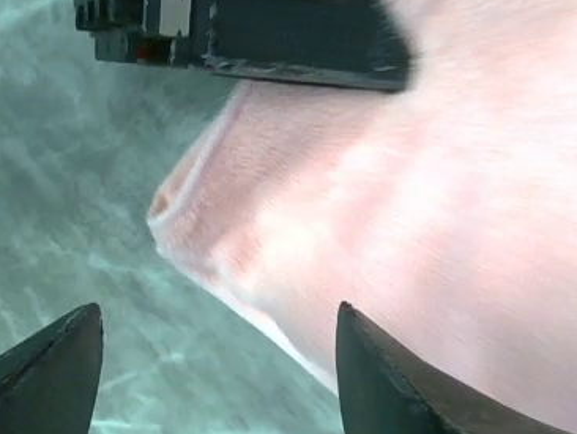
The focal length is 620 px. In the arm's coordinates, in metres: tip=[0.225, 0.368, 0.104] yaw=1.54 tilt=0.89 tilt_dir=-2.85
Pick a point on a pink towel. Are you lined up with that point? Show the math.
Pink towel: pixel (521, 212)
Going straight down, the gripper lands at: (305, 286)
Error right in the image ~ 0.070 m
Error up in the image ~ 0.026 m
Image right, in the arm's axes = (cos(yaw), sin(yaw)) = (cos(1.54), sin(1.54)) = (0.031, 1.000)
Image up, in the arm's axes = (-sin(yaw), cos(yaw)) = (-1.000, 0.031)
Move = error right * image right + error up * image up = 0.070 * (0.031, 1.000) + 0.026 * (-1.000, 0.031) = (-0.024, 0.071) m
New position = tip + move = (0.225, 0.368) + (-0.024, 0.071) = (0.201, 0.439) m
Distance to move = sqrt((-0.024)**2 + 0.071**2) = 0.075 m
Lined up (within 0.02 m)? 0.075 >= 0.02, so no
